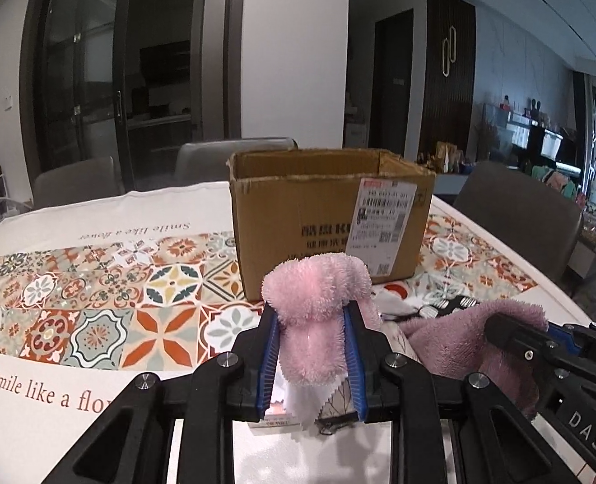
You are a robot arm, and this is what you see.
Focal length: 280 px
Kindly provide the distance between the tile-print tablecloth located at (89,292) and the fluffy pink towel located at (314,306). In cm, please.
38.5 cm.
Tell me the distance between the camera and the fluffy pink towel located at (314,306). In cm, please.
11.4 cm.
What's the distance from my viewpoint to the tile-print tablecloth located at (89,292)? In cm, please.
32.4 cm.
